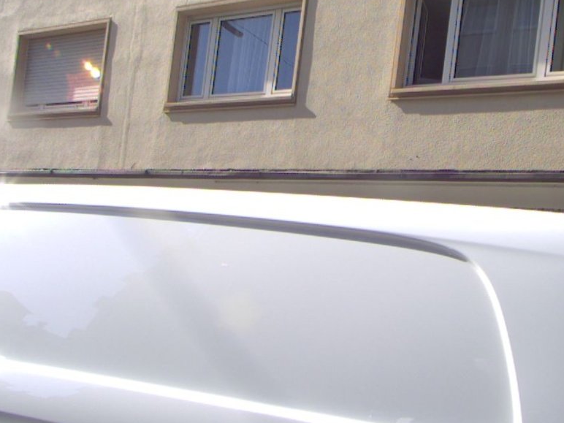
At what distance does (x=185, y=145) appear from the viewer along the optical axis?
34.9ft

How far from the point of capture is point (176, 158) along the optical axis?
10724 millimetres

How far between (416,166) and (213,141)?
10.3ft

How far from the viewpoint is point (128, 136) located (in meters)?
11.4

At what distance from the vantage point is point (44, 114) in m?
12.5

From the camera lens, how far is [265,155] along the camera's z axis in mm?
9773

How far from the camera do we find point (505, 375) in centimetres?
153

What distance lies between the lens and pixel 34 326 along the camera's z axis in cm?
242

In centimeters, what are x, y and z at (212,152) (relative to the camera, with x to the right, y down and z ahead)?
(-95, -76, 1032)

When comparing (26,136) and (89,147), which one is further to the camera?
(26,136)

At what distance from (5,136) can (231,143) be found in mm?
5040

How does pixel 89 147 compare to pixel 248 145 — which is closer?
pixel 248 145

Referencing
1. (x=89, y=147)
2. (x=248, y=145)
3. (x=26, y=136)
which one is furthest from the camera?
(x=26, y=136)

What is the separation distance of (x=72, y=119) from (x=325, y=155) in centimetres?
489

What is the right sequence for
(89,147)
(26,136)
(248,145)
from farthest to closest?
(26,136), (89,147), (248,145)

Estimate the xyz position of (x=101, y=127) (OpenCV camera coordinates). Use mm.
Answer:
(-2795, -1217, 11710)

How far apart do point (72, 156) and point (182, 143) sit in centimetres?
236

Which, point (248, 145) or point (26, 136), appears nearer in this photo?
point (248, 145)

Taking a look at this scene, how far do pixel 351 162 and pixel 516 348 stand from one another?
7.43 metres

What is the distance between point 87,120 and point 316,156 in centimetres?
446

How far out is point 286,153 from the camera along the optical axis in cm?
961

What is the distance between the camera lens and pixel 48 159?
40.4 ft

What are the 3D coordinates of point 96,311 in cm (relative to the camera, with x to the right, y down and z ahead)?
(-59, 31, 231)
